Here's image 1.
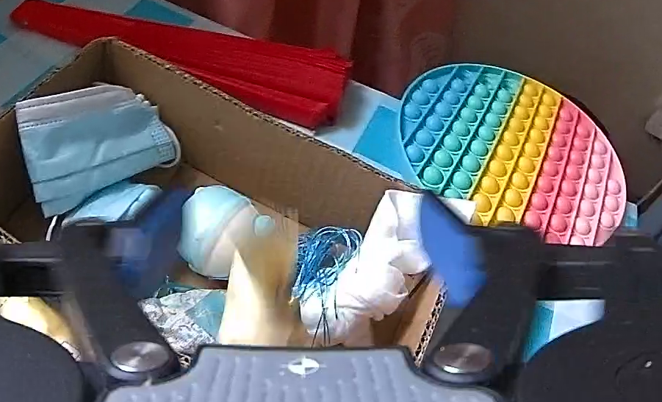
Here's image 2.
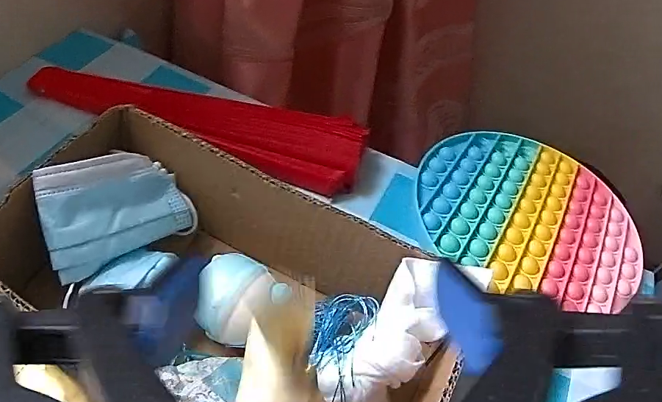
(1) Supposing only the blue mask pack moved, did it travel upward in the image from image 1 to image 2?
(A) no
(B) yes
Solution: (A)
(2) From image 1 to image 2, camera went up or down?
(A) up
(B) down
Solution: (A)
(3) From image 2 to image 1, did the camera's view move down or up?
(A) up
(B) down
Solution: (B)
